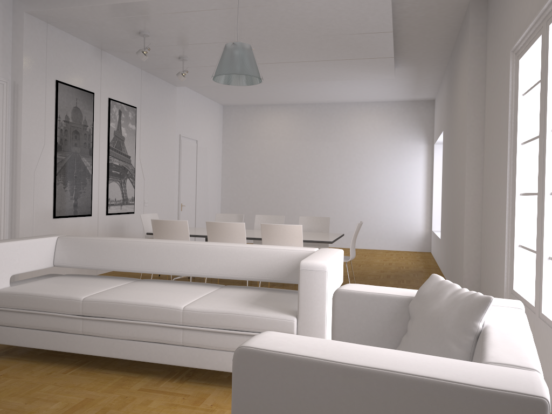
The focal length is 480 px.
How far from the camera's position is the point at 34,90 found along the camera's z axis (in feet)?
19.0

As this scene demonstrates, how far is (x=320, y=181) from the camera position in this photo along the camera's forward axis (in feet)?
38.2

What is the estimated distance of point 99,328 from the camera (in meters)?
3.24

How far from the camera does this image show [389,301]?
6.73 feet

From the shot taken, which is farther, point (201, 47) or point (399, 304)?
point (201, 47)

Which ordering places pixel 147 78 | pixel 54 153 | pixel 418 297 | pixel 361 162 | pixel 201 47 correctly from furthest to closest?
1. pixel 361 162
2. pixel 147 78
3. pixel 201 47
4. pixel 54 153
5. pixel 418 297

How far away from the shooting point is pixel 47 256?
3987mm

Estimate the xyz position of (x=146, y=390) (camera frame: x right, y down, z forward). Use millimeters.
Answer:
(-816, 1219, 3010)

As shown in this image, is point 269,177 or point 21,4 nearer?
point 21,4

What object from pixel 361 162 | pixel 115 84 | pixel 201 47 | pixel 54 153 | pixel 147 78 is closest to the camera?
pixel 54 153

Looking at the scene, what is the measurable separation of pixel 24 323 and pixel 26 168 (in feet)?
9.39

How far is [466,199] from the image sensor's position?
5414mm

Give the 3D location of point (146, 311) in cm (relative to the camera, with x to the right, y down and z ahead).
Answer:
(-85, 76, 314)

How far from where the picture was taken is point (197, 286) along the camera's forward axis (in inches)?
146

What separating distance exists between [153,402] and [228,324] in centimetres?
62

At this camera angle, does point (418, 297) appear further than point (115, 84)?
No

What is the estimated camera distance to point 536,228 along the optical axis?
3389 mm

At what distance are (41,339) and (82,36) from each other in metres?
4.54

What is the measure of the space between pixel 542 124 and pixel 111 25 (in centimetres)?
502

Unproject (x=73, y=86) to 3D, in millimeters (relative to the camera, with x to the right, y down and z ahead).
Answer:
(-2734, -1488, 6439)

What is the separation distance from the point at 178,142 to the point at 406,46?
4.95m

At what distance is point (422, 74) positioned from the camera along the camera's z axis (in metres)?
8.69

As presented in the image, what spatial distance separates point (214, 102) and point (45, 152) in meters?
6.17
